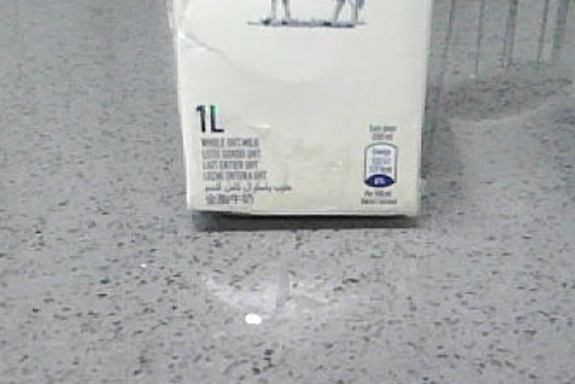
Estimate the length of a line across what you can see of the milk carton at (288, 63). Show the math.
Real size ≈ 7.4 cm
Endpoints: (175, 63), (429, 63)
Apparent size = 429 − 175 = 254 px
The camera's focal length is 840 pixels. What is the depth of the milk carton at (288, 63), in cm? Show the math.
Distance = focal length × real size ÷ apparent size = 840 × 7.4 ÷ 254 = 24.5 cm
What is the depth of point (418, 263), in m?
0.26
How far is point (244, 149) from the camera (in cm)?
25.9
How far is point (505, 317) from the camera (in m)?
0.23
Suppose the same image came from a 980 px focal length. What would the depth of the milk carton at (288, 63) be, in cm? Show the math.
Distance = focal length × real size ÷ apparent size = 980 × 7.4 ÷ 254 = 28.6 cm
